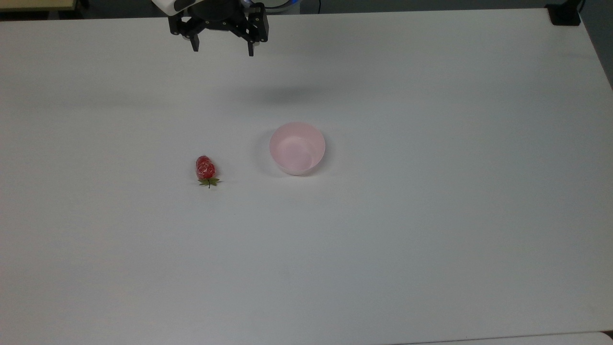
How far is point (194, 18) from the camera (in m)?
0.636
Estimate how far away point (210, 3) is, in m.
0.567
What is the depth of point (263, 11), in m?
0.638
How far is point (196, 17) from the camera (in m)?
0.635
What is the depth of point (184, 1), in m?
0.527
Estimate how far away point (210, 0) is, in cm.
56.1
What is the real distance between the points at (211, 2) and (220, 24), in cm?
8.1
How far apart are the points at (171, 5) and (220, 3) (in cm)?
7.6
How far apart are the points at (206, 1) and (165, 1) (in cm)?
6.5
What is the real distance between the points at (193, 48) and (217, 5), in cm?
15.2
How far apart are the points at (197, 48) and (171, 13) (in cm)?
18.4
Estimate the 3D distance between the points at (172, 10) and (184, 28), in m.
0.149
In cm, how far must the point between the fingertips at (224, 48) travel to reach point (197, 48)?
4.5
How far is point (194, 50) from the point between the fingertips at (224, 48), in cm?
4.9
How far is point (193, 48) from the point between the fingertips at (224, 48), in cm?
5.0
